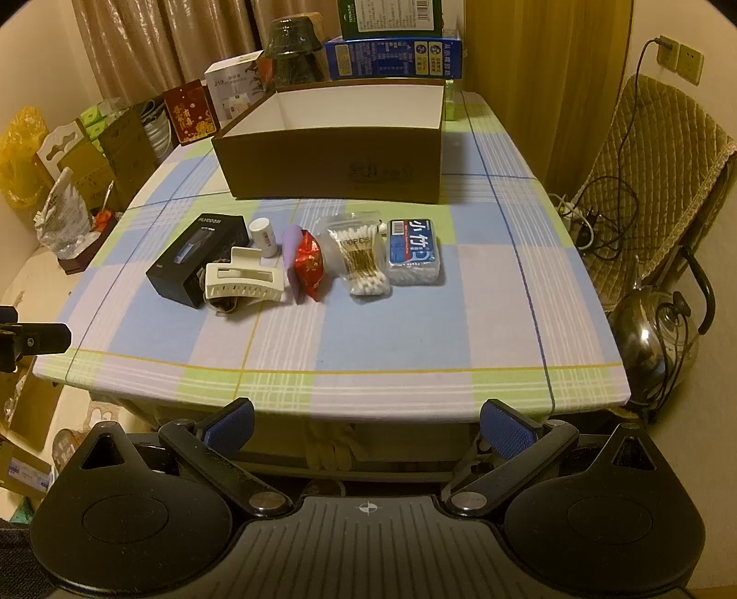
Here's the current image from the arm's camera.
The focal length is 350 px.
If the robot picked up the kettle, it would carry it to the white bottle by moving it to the left in the frame.
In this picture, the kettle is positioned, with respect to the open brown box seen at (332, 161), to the right.
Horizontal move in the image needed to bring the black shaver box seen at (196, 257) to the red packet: right.
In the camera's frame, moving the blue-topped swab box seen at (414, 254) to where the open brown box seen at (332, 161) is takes 3.9 in to the left, 5.8 in up and 3.0 in forward.
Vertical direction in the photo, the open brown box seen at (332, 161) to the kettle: down.
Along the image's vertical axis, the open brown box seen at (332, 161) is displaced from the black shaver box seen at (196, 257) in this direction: up.
